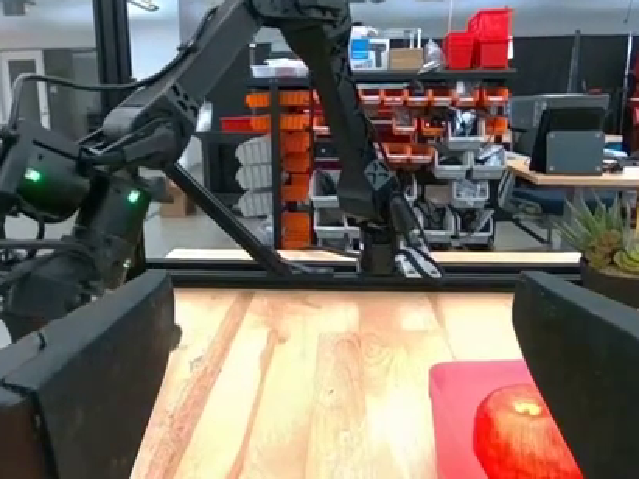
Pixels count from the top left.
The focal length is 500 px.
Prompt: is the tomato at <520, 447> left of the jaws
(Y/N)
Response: N

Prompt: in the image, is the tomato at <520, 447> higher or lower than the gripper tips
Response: lower

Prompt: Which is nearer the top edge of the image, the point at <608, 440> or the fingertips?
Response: the fingertips

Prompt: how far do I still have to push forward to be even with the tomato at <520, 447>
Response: 13.0 centimetres

